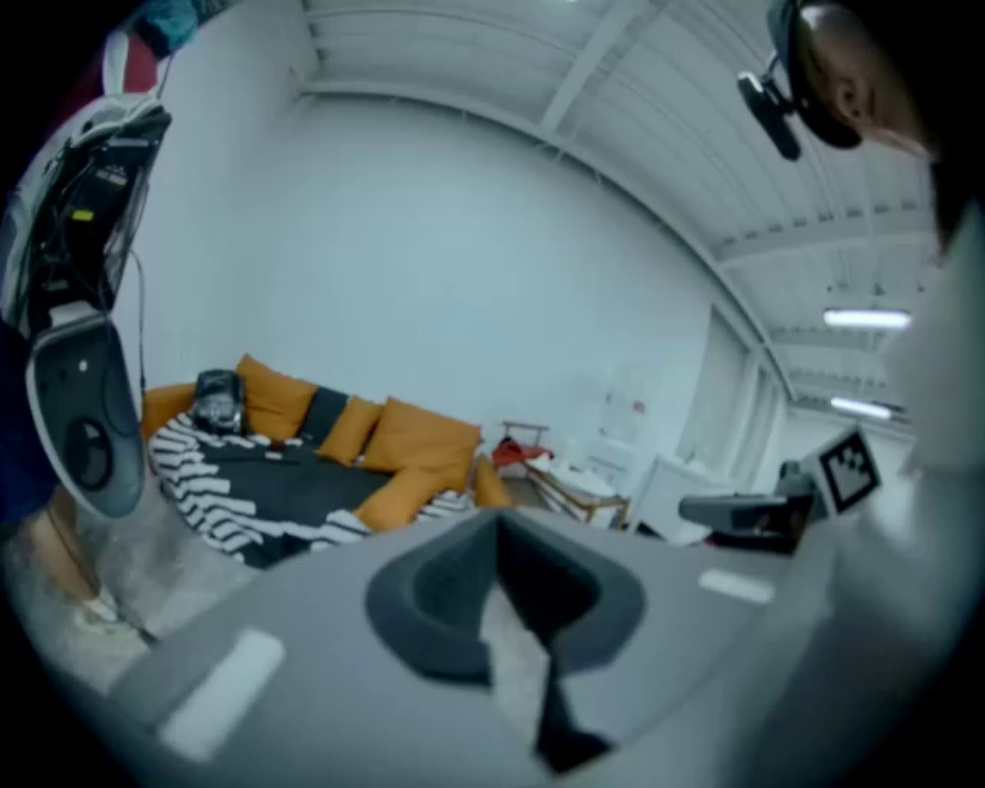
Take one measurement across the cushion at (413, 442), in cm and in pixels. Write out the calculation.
Physical size ≈ 48.9 cm
Edges: (376, 432), (471, 458)
Size in pixels = √((471 − 376)² + (458 − 432)²) = 98 px
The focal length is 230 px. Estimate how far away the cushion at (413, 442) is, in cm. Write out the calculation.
Depth = focal length × physical size / size in pixels = 230 × 48.9 / 98 = 114.8 cm
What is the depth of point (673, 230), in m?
1.437
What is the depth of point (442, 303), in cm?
122.3
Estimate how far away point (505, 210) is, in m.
1.222
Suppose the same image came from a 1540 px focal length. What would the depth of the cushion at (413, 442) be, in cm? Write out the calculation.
Depth = focal length × physical size / size in pixels = 1540 × 48.9 / 98 = 768.4 cm
